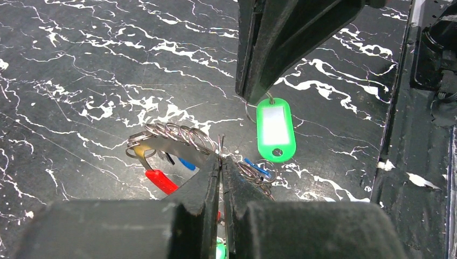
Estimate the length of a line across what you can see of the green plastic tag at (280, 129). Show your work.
Actual span ≈ 2.1 cm
Opposite edges: (257, 132), (293, 128)
Span in the image = √((293 - 257)² + (132 - 128)²) = 36 px
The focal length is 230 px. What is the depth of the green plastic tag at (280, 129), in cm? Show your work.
Distance from the camera = focal length · actual span / span in the image = 230 · 2.1 / 36 = 13.4 cm
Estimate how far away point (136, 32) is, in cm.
36.2
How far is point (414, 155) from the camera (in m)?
0.26
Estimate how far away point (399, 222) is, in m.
0.23
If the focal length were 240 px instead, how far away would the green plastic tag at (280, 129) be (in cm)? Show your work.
Distance from the camera = focal length · actual span / span in the image = 240 · 2.1 / 36 = 14.0 cm
